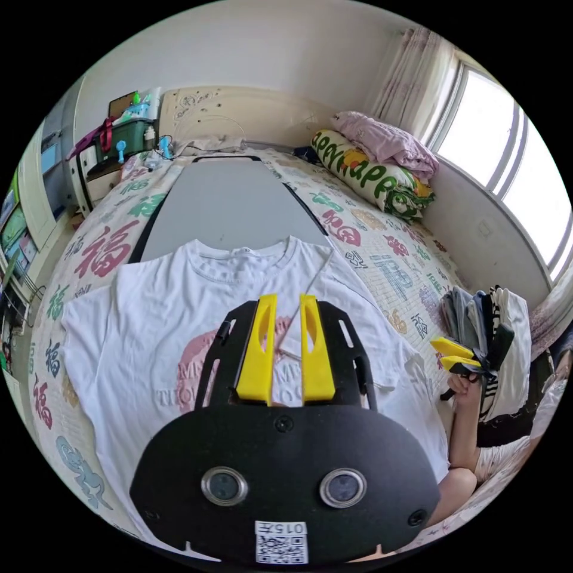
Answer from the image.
> The spot at pixel 403,240 or the spot at pixel 178,258, which one's closer? Format: JSON
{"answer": "spot at pixel 178,258"}
> If you measured straight from the spot at pixel 192,196 to the spot at pixel 234,344 with a ruler, what would you get (cm)? Roughly is fine. Format: JSON
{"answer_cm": 69}
> Quick one: the spot at pixel 255,246 nearer the lens than the spot at pixel 174,305? Format: JSON
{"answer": false}
> the spot at pixel 385,173 further than 200 cm from cam
Format: JSON
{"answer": false}
> How far off is the spot at pixel 234,344 from whoever took this picture (cm)? Roughly is fine. Format: JSON
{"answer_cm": 8}
> What is the distance between the camera and the spot at pixel 192,196 (cm)? Roughly is fine. Format: JSON
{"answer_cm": 52}
